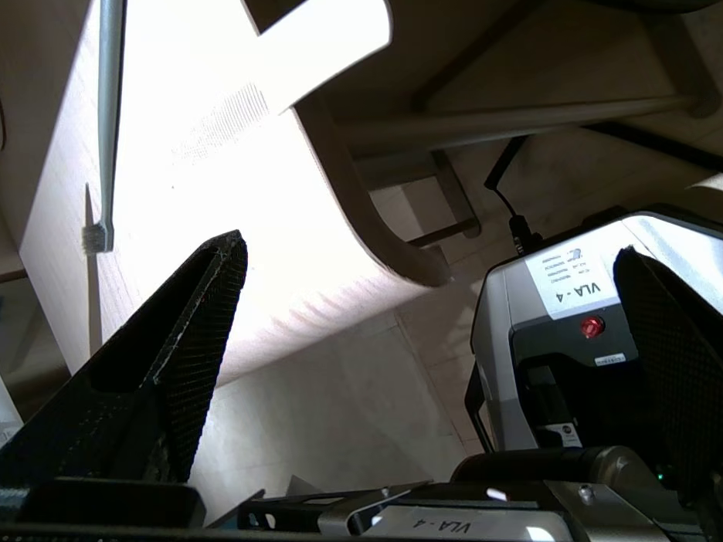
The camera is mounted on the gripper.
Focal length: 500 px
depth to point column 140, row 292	35.3 cm
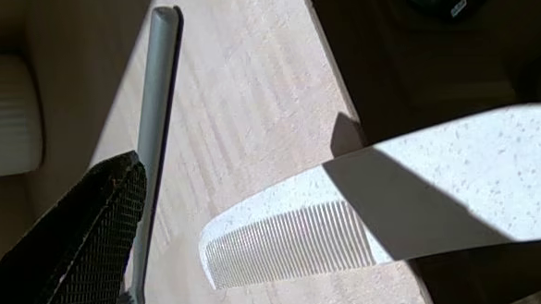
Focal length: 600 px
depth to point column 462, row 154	11.5 cm
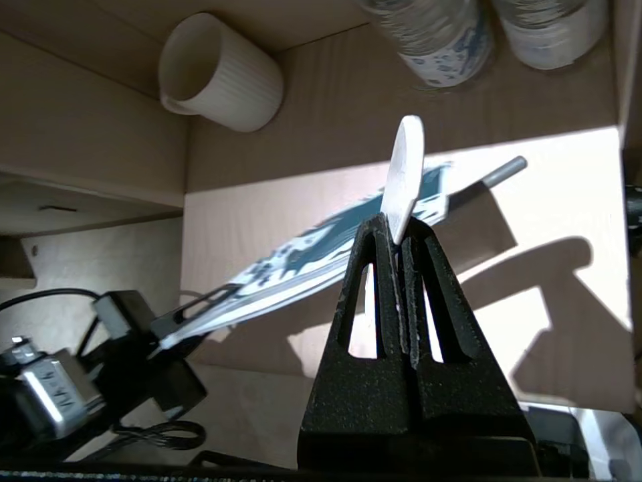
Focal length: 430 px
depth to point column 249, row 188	52.4 cm
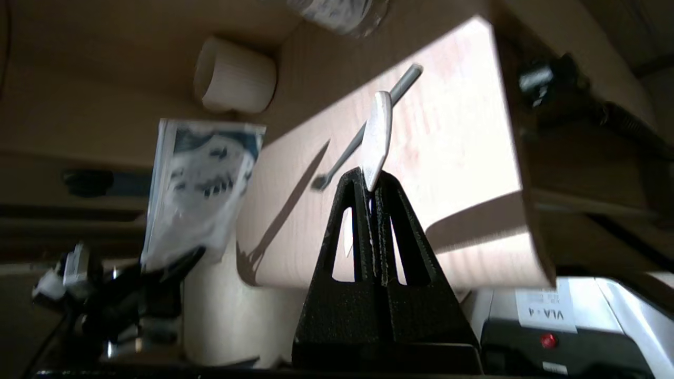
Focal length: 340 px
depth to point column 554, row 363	64.4 cm
